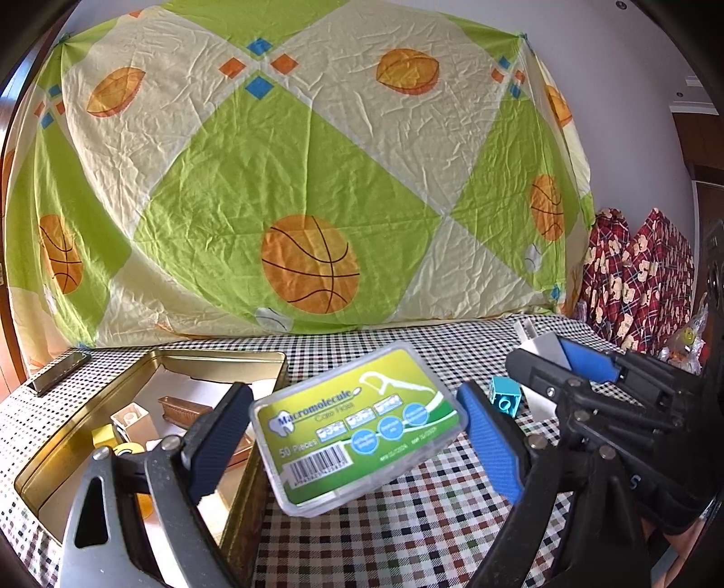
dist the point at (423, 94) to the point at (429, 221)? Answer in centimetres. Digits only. 25.3
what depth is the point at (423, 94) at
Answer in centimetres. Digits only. 38.4
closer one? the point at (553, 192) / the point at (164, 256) point at (164, 256)
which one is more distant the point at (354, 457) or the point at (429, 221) point at (429, 221)
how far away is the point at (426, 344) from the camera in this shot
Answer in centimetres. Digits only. 44.0
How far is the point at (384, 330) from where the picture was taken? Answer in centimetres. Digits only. 50.3
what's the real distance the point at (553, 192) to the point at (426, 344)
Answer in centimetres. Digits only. 48.9
